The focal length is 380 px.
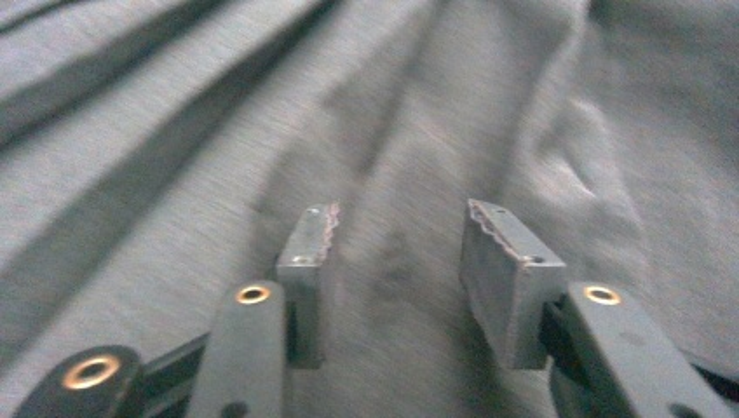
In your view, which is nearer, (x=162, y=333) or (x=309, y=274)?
(x=309, y=274)

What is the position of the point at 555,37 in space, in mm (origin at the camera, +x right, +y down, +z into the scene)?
(94, -86, 189)

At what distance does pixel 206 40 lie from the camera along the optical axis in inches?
7.89

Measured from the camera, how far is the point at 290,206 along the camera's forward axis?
6.41 inches

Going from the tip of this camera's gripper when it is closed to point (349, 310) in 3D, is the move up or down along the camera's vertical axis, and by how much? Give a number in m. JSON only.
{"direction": "down", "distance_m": 0.032}

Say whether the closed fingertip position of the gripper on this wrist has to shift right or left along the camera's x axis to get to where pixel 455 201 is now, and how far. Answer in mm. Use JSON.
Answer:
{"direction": "right", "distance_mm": 27}

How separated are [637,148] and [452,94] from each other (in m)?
0.081

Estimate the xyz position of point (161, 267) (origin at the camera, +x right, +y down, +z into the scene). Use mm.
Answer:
(-86, 24, 157)

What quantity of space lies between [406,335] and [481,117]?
4.01 inches

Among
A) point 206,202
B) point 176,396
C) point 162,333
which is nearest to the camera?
point 176,396

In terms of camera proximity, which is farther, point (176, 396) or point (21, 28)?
point (21, 28)

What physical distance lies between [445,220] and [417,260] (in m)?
0.020

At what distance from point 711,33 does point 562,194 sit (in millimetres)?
119

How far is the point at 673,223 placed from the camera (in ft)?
0.466

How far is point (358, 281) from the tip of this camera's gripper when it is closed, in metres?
0.042

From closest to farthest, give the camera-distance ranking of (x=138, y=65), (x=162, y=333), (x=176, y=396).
(x=176, y=396), (x=162, y=333), (x=138, y=65)

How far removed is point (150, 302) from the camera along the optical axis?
150 mm

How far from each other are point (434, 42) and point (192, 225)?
14.9 cm

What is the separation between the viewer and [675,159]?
0.503ft

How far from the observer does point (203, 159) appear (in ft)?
0.587

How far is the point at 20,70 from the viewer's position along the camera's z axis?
0.165 metres

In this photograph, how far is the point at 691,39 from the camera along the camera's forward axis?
18.0cm

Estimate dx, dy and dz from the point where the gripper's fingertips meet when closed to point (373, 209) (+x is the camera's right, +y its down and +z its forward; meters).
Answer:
(-0.007, -0.006, 0.046)

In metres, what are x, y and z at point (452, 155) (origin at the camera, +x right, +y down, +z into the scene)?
(0.036, -0.023, 0.165)

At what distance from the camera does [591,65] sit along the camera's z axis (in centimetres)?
17.9

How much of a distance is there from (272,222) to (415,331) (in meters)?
0.073

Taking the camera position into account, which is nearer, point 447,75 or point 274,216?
point 274,216
